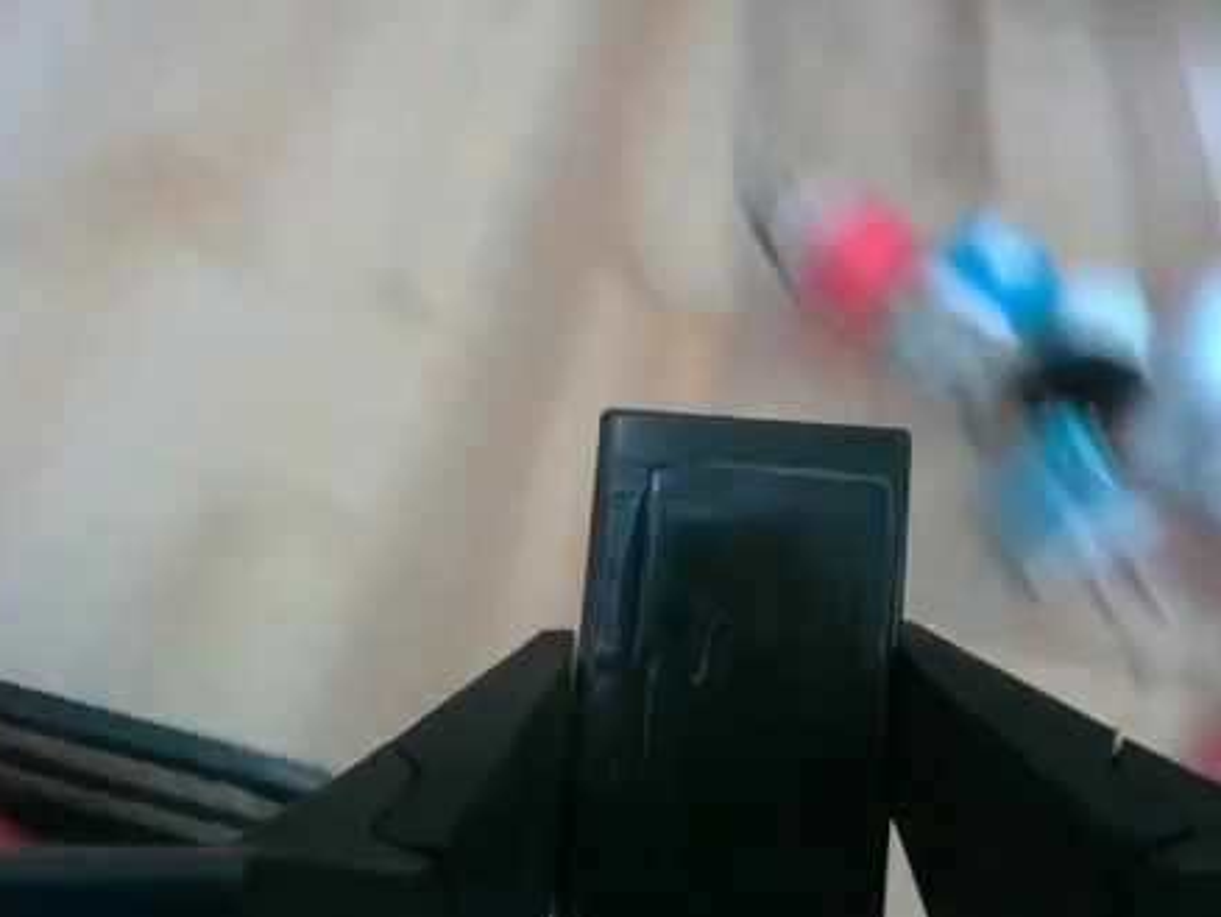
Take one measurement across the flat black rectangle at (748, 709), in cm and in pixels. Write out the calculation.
Physical span: about 3.2 cm
Edge pixels: (576, 697), (885, 720)
Span in the image = sqrt((885 - 576)^2 + (720 - 697)^2) = 310 px
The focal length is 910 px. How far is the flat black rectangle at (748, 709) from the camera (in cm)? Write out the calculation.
Distance = focal length * physical span / span in the image = 910 * 3.2 / 310 = 9.4 cm
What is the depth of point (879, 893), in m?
0.091
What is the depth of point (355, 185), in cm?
29.5
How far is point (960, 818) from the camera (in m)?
0.082
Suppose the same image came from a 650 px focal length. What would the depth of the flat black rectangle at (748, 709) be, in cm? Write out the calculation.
Distance = focal length * physical span / span in the image = 650 * 3.2 / 310 = 6.7 cm
